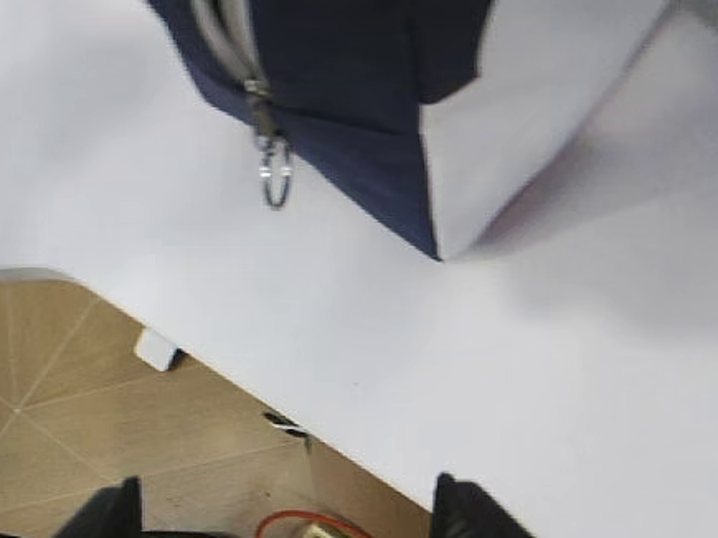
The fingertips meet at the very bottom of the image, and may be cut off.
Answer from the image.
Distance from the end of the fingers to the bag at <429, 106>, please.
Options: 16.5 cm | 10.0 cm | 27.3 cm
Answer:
16.5 cm
